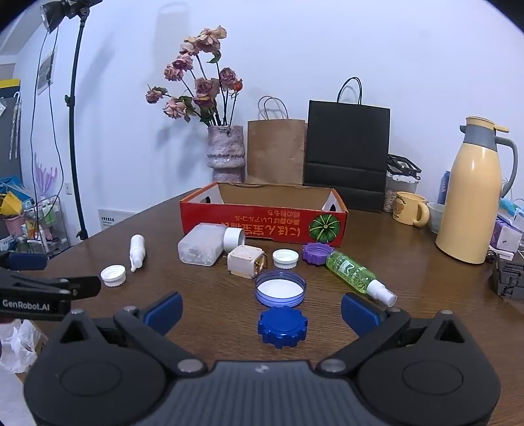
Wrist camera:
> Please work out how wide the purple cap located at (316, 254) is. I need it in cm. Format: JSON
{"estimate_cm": 4.4}
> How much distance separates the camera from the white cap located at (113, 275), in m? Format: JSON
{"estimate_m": 0.311}
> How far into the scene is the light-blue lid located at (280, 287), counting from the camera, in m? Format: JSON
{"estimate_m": 0.327}
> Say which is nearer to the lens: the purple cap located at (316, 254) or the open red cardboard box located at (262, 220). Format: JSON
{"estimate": "purple cap"}
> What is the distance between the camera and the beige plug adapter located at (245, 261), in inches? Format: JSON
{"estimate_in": 13.6}
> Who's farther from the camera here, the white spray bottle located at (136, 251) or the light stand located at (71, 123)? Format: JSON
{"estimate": "light stand"}
